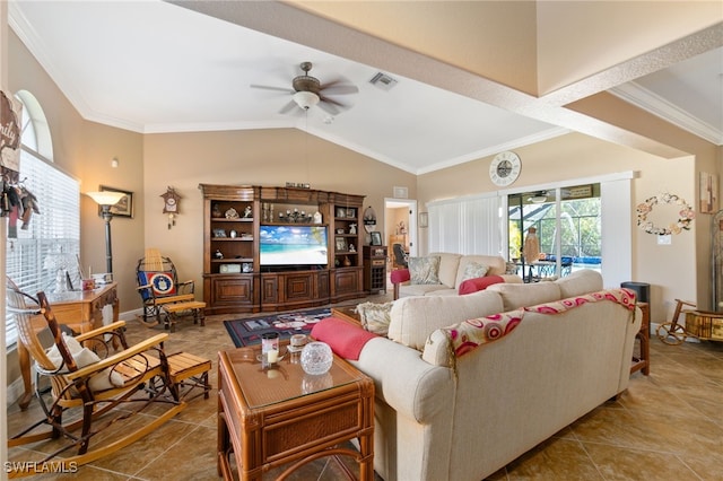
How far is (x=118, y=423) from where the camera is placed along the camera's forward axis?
6.96 feet

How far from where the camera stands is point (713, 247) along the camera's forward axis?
12.9 ft

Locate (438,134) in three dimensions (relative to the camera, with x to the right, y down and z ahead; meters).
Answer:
(1.40, -1.91, 5.64)

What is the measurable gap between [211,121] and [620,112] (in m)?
5.60

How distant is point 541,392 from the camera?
174 centimetres

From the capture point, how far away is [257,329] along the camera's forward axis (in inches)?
167

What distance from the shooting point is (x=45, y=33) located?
2.84 metres

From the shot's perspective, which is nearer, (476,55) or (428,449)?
(428,449)

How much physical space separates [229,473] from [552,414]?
1.78m

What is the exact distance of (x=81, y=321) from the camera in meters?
2.54

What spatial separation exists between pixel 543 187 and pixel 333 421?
16.8 ft

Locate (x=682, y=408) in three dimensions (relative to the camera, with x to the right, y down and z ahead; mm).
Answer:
(2352, 1228, 2277)

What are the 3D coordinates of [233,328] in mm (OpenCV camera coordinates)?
(-1762, 1203, 4277)

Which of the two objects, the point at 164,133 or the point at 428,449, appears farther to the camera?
the point at 164,133

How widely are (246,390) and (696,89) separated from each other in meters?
4.62

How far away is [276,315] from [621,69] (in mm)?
4817

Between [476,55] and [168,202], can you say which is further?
[168,202]

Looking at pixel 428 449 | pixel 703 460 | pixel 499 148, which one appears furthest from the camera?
pixel 499 148

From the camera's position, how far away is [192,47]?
330 cm

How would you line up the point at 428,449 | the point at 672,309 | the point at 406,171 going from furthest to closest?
the point at 406,171, the point at 672,309, the point at 428,449

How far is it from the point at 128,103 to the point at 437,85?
447 centimetres

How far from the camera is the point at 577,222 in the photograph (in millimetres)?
4730

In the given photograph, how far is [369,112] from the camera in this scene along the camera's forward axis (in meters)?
5.18
